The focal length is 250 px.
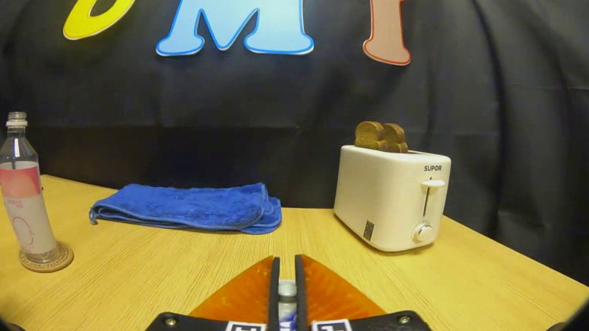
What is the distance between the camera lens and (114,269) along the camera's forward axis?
20.8cm

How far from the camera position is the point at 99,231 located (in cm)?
28.7

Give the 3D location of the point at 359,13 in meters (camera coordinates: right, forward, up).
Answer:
(0.170, 0.479, 0.429)

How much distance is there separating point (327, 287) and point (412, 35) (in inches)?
26.94

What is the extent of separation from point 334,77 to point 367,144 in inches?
7.98

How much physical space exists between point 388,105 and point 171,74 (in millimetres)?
504

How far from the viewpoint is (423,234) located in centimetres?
30.6

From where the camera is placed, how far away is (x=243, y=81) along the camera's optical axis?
0.470 meters

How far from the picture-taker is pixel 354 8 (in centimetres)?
47.5

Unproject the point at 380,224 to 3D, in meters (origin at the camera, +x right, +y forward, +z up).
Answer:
(0.125, 0.327, -0.097)

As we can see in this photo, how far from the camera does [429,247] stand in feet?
1.091

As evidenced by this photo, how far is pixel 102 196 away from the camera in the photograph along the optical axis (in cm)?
44.2

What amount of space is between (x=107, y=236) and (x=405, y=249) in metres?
0.459

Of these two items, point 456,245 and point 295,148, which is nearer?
point 456,245

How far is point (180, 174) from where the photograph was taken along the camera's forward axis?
50.2 centimetres

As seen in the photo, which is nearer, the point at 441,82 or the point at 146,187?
the point at 146,187

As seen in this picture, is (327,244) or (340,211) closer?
(327,244)

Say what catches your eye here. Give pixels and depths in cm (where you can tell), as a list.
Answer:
- wooden table (155,289): 19.8 cm
- white toaster (392,196): 31.2 cm
- folded blue towel (188,208): 39.8 cm
- bottle (25,200)
